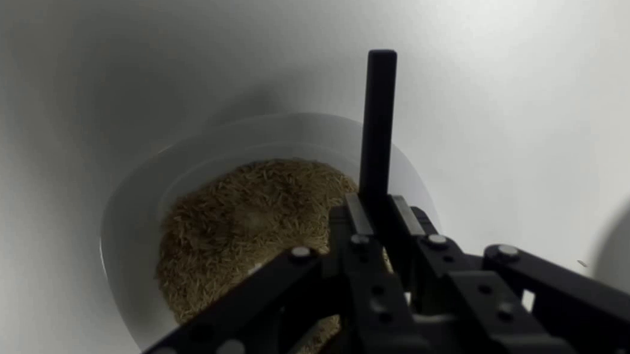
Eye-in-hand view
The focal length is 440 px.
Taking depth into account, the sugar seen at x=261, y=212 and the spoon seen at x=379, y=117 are 16 centimetres apart.
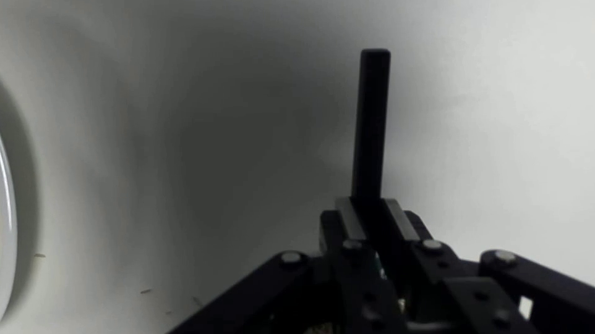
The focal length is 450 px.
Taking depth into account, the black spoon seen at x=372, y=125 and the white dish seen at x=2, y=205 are 24 centimetres apart.
